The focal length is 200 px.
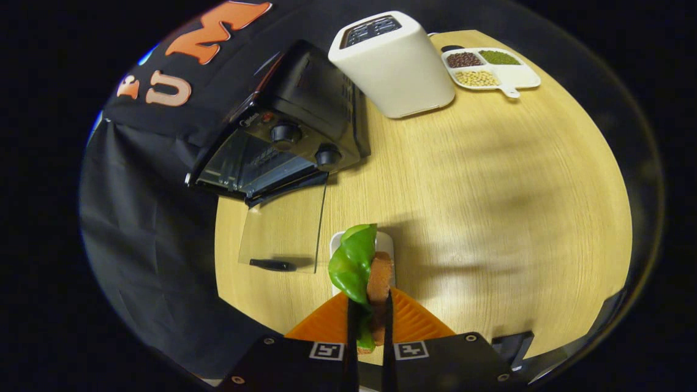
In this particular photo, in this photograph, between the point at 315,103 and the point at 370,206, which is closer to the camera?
the point at 315,103

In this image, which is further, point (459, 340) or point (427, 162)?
point (427, 162)

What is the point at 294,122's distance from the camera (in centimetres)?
19.7

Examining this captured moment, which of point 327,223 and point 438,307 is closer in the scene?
point 438,307

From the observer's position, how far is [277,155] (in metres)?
0.397

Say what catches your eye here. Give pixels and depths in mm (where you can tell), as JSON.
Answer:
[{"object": "food", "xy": [364, 269], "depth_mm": 121}, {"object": "white pop-up toaster", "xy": [391, 63], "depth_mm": 171}, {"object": "white divided tray", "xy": [490, 70]}, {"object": "wooden table", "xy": [490, 194], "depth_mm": 191}, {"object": "small white plate", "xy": [386, 242], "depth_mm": 233}, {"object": "black toaster oven", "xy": [281, 133], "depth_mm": 198}]

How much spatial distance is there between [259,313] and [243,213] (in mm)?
319

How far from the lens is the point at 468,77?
0.219m

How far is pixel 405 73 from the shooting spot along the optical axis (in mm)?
186

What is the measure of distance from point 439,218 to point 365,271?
143 millimetres

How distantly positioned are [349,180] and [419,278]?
195mm

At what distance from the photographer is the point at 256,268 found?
0.424m

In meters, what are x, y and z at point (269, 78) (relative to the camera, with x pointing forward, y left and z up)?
(0.175, 0.093, 0.153)

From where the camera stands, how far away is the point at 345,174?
1.074 ft

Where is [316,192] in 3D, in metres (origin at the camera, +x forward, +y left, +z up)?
(0.355, 0.056, 0.009)

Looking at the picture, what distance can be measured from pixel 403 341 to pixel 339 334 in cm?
3.2

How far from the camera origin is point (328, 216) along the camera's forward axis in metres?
0.324

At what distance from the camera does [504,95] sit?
0.638 ft
